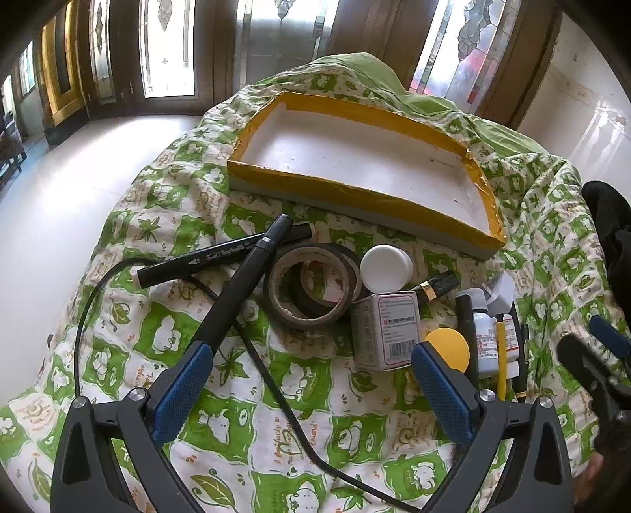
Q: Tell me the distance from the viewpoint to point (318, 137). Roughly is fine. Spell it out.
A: twenty-nine centimetres
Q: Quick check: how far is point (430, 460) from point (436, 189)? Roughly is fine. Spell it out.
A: thirty centimetres
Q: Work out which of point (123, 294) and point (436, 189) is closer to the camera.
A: point (123, 294)
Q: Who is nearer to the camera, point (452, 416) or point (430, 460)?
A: point (452, 416)
